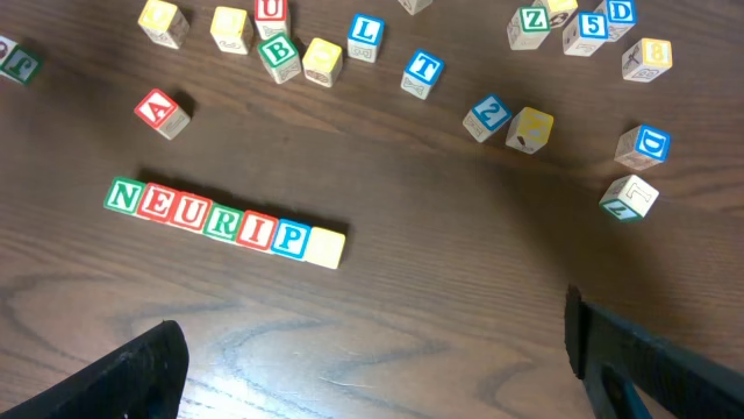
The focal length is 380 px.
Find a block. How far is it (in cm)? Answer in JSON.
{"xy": [631, 196], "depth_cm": 34.5}
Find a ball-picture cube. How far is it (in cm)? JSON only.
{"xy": [585, 33], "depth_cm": 37.8}
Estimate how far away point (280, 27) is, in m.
0.370
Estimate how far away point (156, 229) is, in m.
0.350
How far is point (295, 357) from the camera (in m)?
0.336
